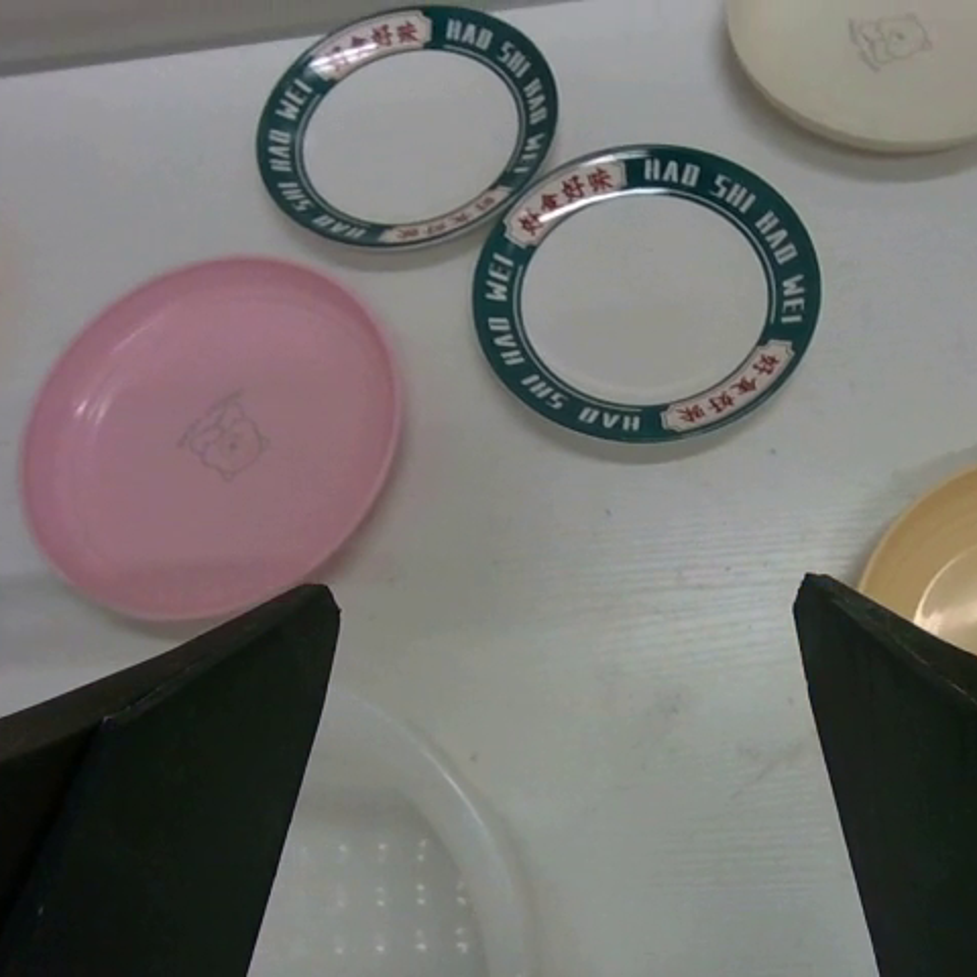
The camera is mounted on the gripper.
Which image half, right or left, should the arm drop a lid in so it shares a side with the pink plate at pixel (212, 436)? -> left
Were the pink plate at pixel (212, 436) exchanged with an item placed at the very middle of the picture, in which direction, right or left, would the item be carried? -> left
